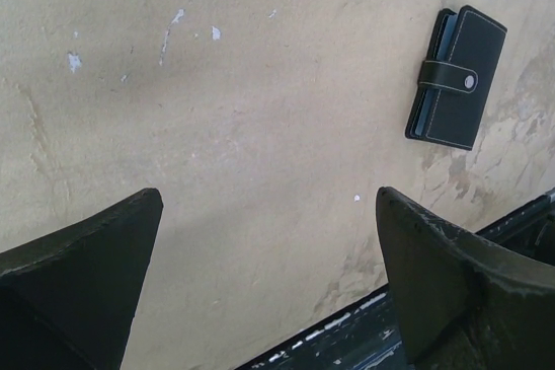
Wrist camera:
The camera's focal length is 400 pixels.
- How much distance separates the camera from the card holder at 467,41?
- approx. 296 millimetres
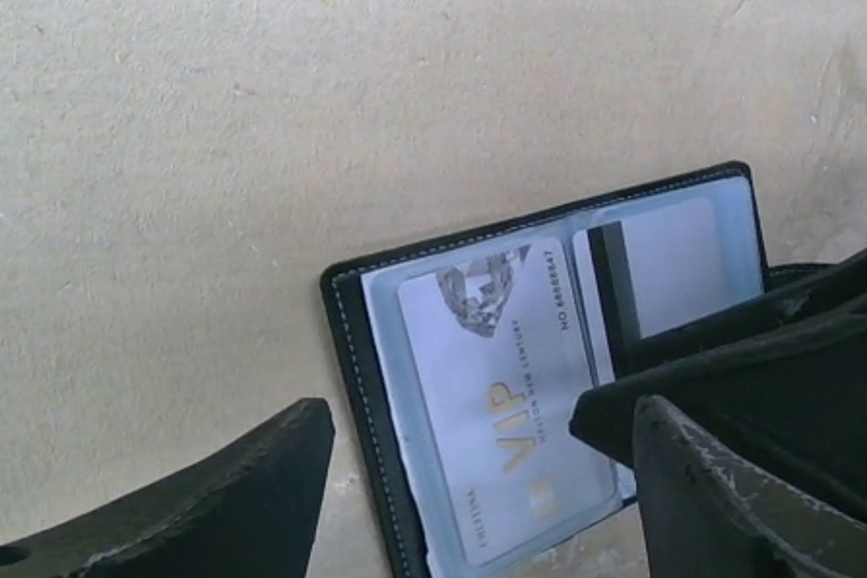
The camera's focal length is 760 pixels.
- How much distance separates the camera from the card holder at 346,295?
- approx. 199 millimetres
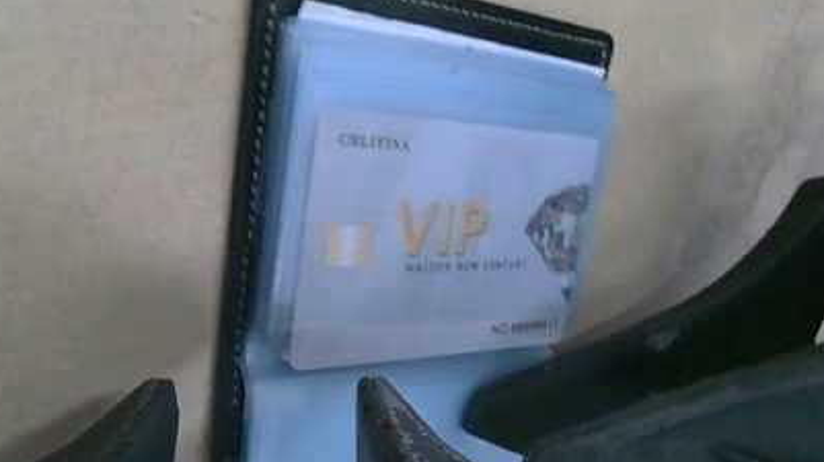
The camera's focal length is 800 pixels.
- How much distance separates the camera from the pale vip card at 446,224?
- approx. 179 millimetres
